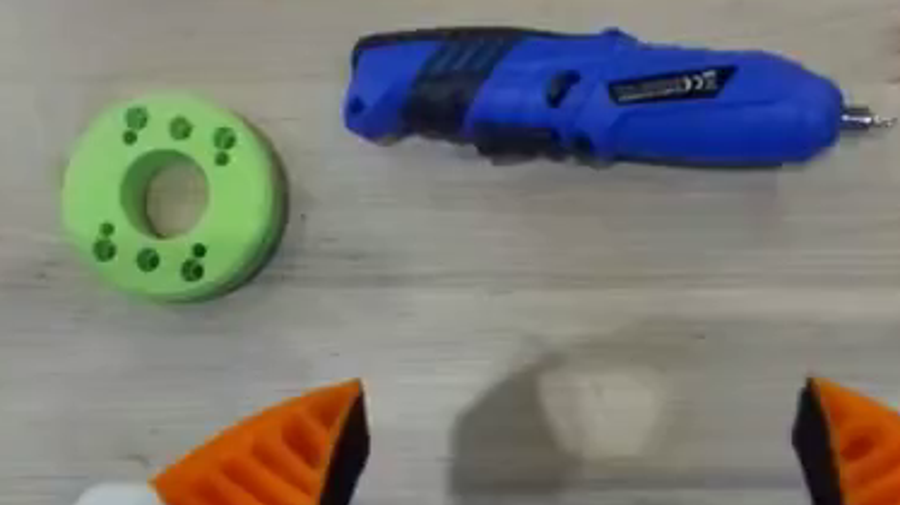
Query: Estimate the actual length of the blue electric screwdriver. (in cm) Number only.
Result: 20.1
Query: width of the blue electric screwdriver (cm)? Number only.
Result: 5.1
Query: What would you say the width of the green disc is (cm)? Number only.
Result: 9.2
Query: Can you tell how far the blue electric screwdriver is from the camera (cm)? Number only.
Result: 35.4
